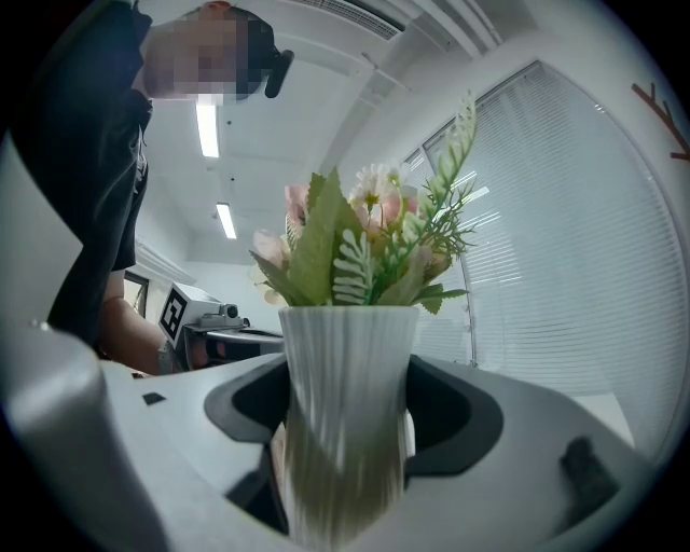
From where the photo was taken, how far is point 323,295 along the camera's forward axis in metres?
0.081

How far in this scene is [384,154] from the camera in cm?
141.5

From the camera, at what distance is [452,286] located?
32.37 inches

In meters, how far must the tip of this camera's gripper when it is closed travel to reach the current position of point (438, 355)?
1.030

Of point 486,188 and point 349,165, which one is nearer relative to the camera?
point 486,188

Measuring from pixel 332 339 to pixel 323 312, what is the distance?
0.49 inches

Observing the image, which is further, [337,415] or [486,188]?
[486,188]

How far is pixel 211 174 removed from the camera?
191.5cm

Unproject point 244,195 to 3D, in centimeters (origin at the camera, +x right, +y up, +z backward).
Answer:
(-200.1, 155.3, -271.6)

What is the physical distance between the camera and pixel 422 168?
40.48 inches

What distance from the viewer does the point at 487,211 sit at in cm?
65.6

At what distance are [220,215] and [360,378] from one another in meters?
3.263

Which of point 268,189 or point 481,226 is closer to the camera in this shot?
point 481,226

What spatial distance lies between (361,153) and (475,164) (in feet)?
5.035

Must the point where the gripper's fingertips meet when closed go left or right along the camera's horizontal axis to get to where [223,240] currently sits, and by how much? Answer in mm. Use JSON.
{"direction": "left", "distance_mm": 3355}

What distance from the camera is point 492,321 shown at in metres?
0.614

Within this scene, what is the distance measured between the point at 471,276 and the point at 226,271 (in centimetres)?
481.6

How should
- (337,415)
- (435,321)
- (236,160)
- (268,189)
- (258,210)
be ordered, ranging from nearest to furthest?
(337,415) → (435,321) → (236,160) → (268,189) → (258,210)

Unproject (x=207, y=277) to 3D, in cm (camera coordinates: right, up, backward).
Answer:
(-357.6, -8.0, -346.6)

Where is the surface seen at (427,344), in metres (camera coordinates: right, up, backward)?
(0.520, -0.447, -0.930)

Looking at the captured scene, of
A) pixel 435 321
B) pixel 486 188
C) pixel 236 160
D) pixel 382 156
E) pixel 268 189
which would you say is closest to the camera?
pixel 486 188

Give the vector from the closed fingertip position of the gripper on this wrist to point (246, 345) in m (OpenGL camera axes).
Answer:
(-0.086, -0.013, -0.025)

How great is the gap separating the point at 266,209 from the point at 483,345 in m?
4.012

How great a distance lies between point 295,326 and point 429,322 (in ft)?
3.493

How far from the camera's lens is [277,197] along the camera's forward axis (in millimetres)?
2957

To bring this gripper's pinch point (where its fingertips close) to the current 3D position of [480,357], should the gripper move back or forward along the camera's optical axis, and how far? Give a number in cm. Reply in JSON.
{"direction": "forward", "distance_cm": 52.6}

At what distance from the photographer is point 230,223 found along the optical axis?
2.577 meters
